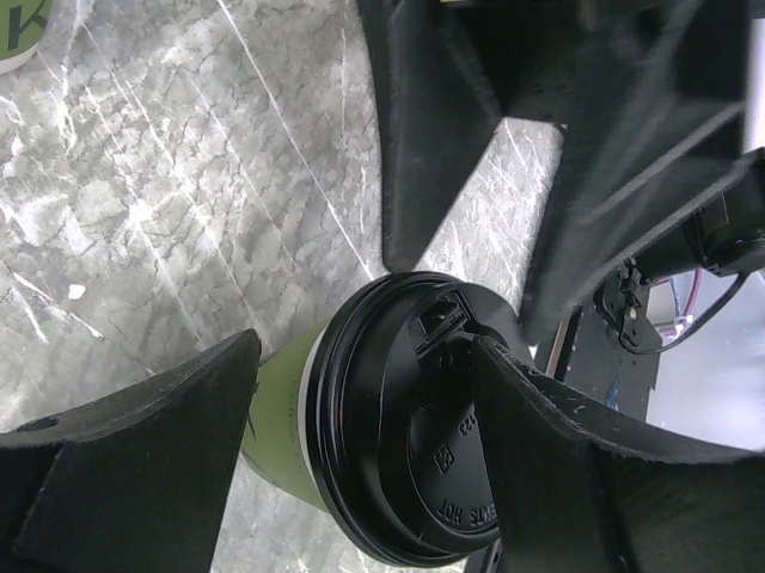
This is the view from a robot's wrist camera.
To center on the green paper cup at 22,26, the arm must translate left.
Taken left-right from the claw, the black lid at 395,438 is located 1.0cm to the right.
The fingertips would draw level with the green paper cup at 22,26 after a forward move of 10.5cm.
